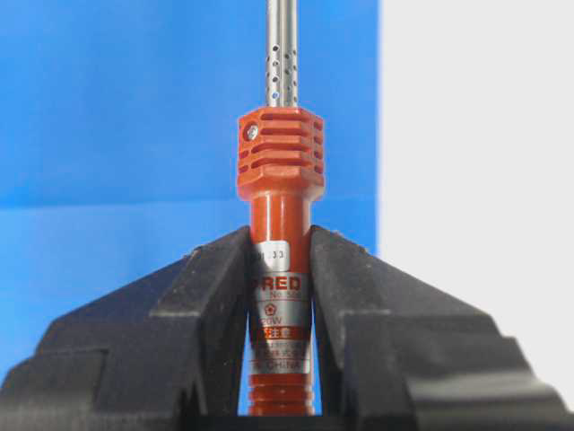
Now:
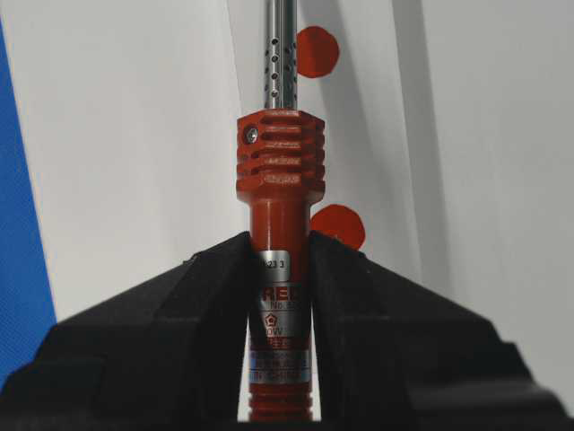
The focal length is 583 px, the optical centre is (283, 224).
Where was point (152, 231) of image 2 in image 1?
[484, 67]
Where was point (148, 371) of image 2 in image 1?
on the gripper
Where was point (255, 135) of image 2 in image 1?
moved
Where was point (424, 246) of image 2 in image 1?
out of view
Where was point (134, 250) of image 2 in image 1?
[463, 84]
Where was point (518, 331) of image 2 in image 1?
out of view
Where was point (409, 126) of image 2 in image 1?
out of view
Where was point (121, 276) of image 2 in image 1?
[448, 106]
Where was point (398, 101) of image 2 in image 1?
out of view
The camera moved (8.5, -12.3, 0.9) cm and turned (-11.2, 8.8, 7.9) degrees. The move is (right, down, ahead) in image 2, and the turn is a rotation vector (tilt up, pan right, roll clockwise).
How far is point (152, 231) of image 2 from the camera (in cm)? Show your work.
In image 1: (484, 67)
Lens distortion: small
With the camera's turn undone = (484, 67) rotated by (11.2, -8.8, -7.9) degrees = (368, -77)
Parallax in y = -77 - 231 = -308 px
Pixels from centre = -77 - 224 = -301 px
Depth = (focal length × move down - pixels from centre × move ahead) / parallax = (583 × (-12.3) - (-301) × 0.9) / (-308) = (-7170.9 - (-270.9)) / (-308) = -6900 / (-308) = 22.4 cm
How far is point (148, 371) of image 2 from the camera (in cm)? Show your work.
In image 1: it moves with the camera, so can't triangulate
Depth ≈ 7.4 cm
